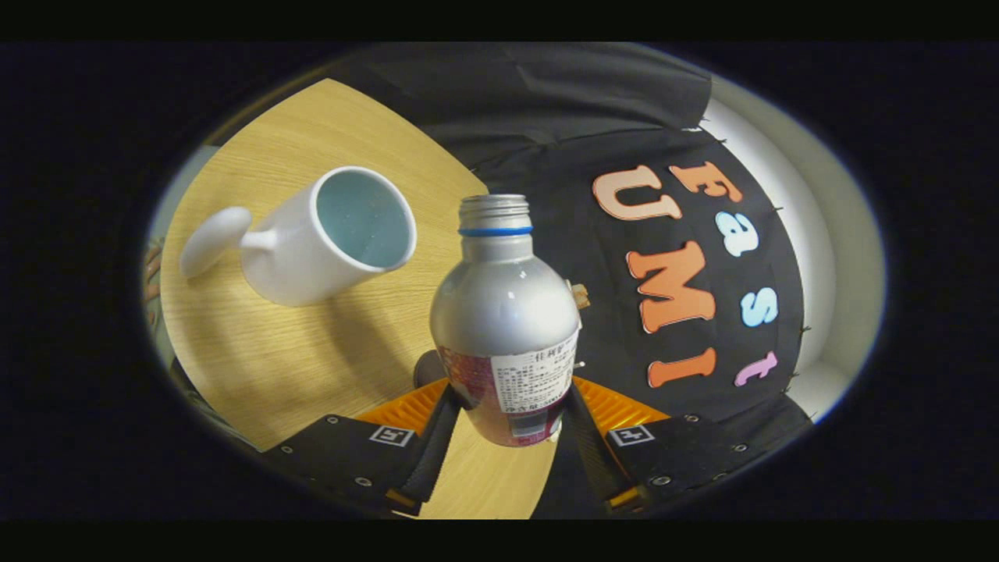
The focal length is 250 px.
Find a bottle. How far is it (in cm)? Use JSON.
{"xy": [504, 313], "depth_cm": 9.1}
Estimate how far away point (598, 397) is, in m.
0.112
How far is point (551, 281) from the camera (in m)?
0.102
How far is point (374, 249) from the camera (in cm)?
14.7
